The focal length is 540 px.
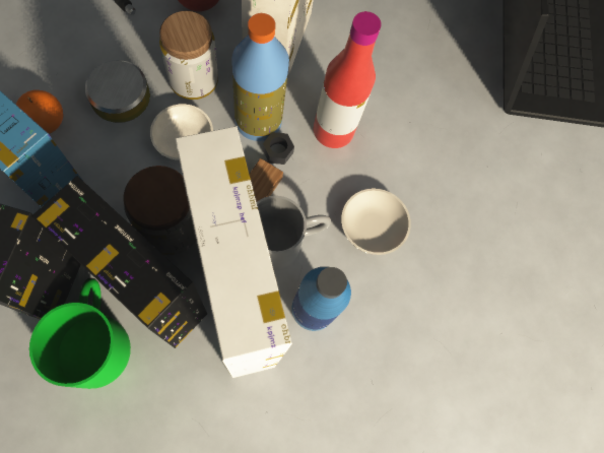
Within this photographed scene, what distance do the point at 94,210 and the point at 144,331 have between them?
0.216 metres

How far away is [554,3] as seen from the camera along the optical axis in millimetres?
881

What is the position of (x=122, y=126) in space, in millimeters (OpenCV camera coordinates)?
(-256, -142, 759)

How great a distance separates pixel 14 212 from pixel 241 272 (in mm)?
263

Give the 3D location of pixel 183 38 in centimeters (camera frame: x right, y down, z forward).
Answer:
(-15.2, -24.0, 68.4)

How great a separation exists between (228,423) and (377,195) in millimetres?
352

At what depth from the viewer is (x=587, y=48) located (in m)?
0.859

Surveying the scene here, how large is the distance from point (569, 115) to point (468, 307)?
1.099 ft

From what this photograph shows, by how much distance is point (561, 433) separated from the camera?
686 millimetres

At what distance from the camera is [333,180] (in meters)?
0.763

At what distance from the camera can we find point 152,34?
81.0 centimetres

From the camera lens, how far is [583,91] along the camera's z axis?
833mm

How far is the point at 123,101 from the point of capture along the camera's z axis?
0.732 m

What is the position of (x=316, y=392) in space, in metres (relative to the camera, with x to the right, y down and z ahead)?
(0.017, 0.206, 0.672)

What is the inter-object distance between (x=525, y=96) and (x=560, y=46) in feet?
0.372

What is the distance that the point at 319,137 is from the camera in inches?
30.31

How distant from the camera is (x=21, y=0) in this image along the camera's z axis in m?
0.808
